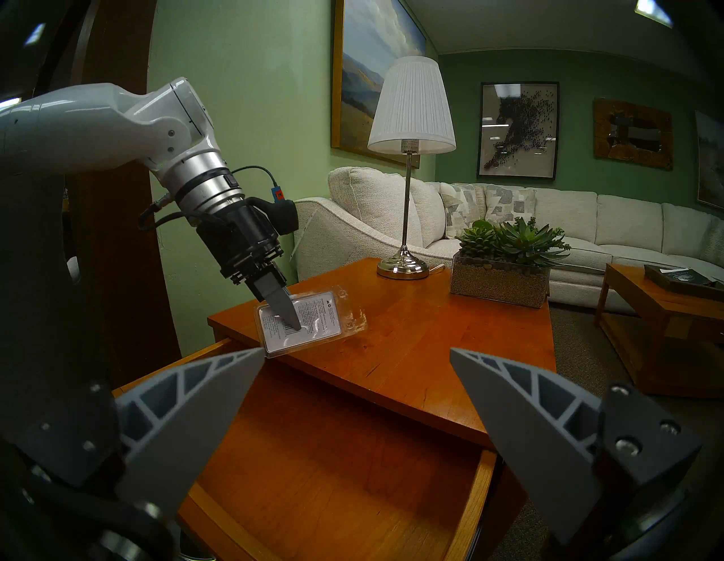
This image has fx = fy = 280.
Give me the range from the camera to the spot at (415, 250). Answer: 97.7 cm
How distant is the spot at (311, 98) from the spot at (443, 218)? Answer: 129.6 cm
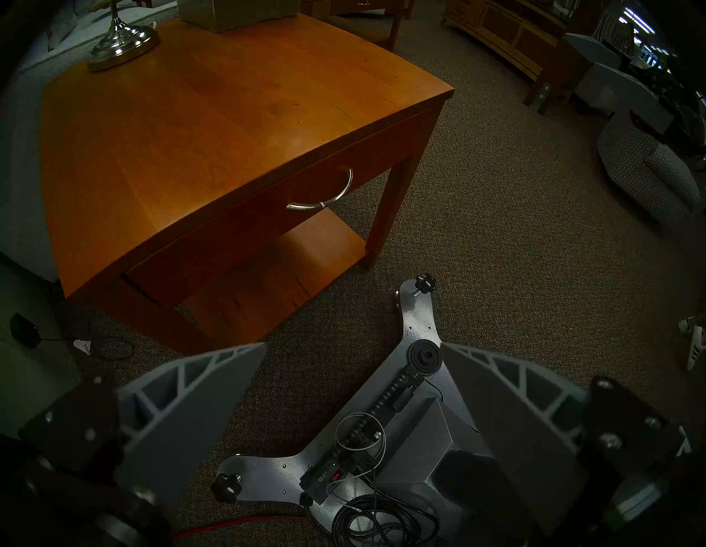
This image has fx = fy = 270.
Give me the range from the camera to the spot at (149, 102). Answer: 28.6 cm
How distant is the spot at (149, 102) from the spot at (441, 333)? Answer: 89.7 cm
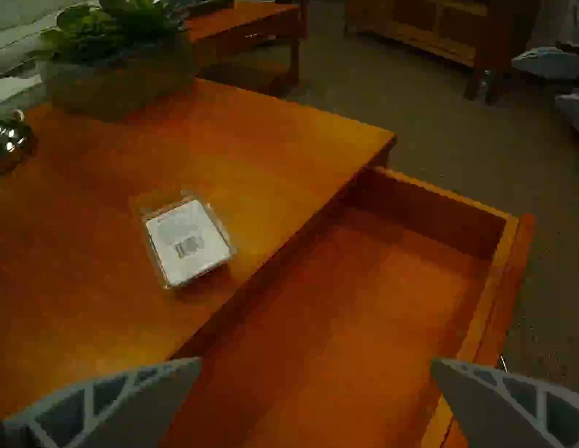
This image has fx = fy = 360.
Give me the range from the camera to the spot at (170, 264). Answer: 30.7 cm
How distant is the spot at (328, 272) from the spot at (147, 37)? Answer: 48.0 cm
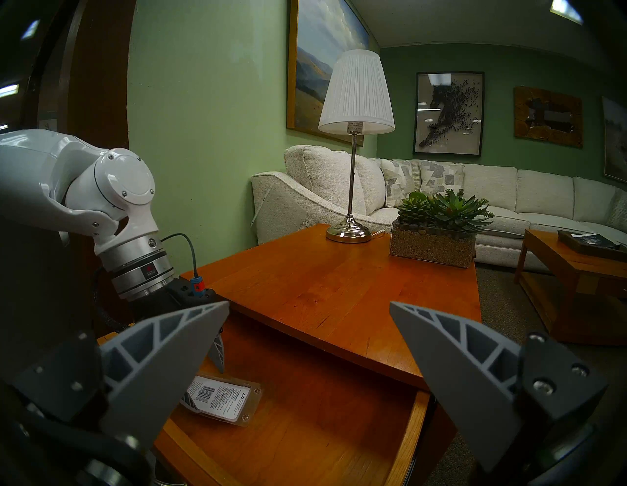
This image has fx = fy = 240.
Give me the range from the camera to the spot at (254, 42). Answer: 101.0 cm
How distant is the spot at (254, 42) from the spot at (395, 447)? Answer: 146.9 cm
